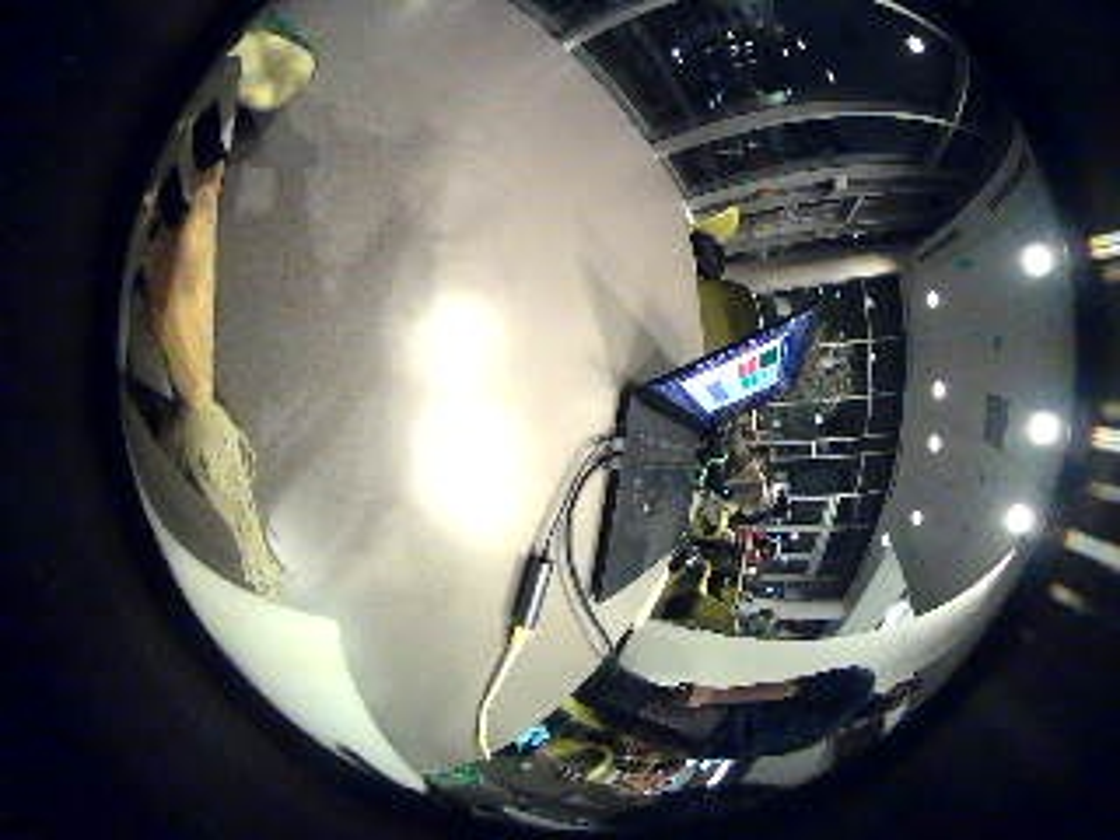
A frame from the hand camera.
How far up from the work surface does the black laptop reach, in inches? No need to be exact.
~8 in
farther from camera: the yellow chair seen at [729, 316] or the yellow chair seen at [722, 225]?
The yellow chair seen at [722, 225]
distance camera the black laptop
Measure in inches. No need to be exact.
~15 in
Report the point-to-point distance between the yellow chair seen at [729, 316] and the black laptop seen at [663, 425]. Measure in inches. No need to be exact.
~29 in
